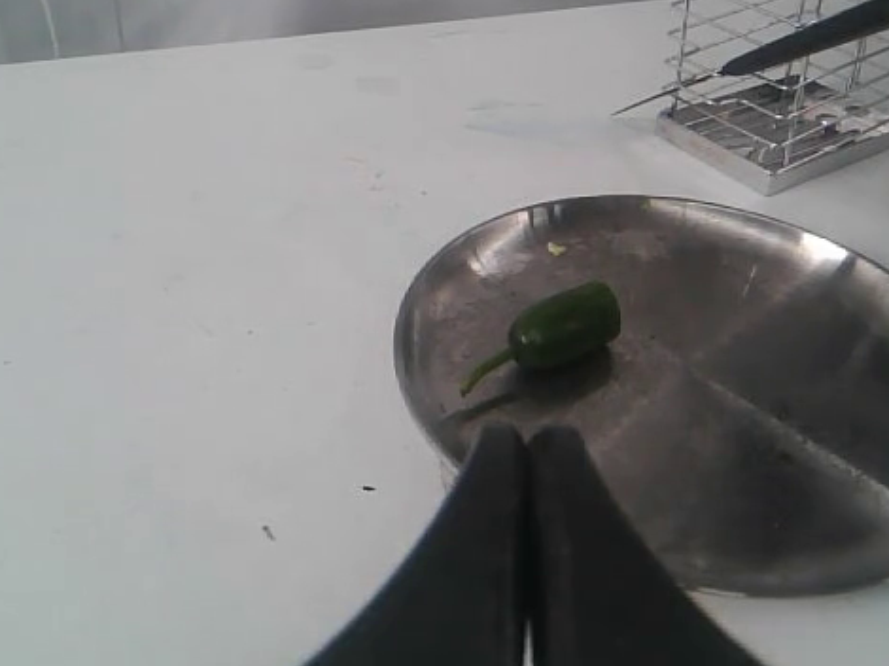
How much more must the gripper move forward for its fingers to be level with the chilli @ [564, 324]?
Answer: 256 mm.
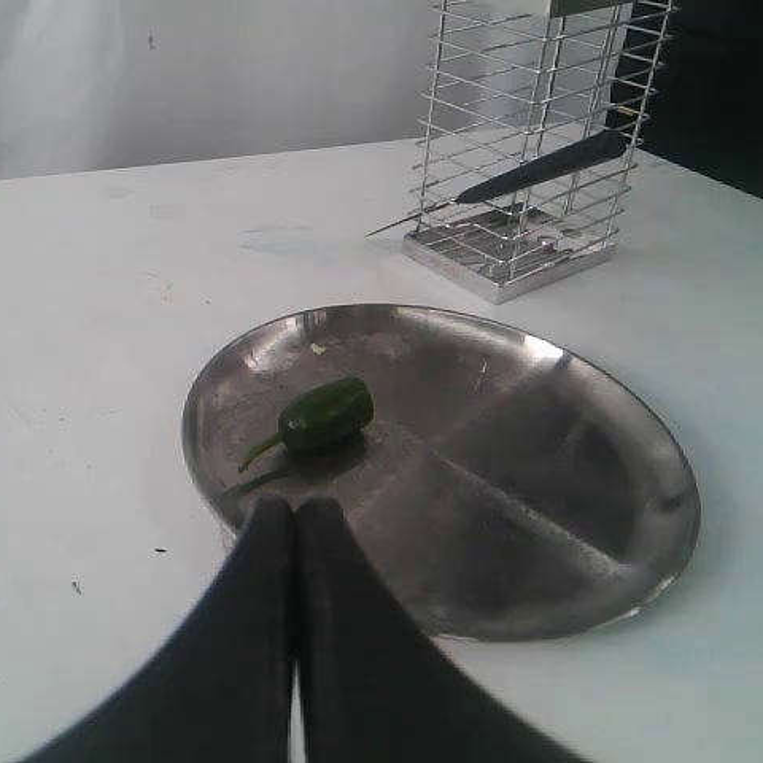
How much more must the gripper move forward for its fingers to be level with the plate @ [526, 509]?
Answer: 220 mm.
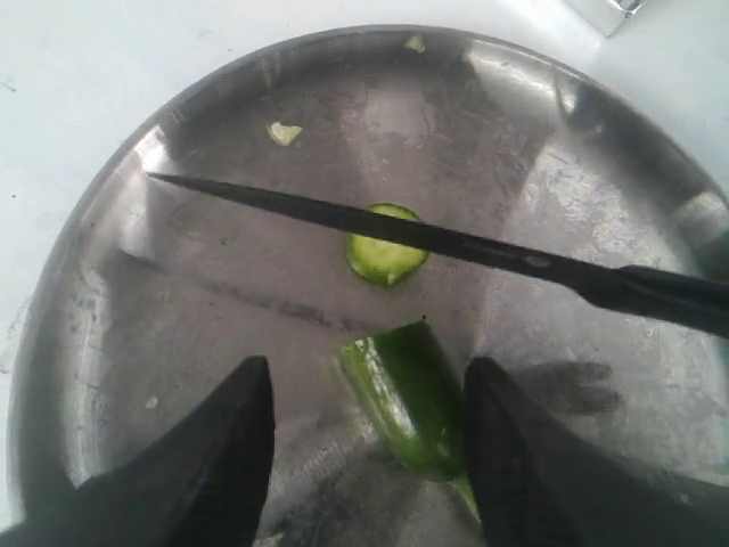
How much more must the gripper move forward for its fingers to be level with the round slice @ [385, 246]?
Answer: 71 mm.
